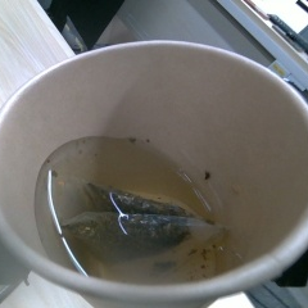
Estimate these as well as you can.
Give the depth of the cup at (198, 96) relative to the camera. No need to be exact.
Roughly 11 cm
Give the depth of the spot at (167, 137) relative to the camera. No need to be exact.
Roughly 13 cm
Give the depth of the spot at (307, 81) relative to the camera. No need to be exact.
Roughly 132 cm
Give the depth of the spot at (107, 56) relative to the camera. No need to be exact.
Roughly 10 cm
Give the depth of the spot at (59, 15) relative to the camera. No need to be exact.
Roughly 155 cm
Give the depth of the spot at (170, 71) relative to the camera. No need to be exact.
Roughly 11 cm
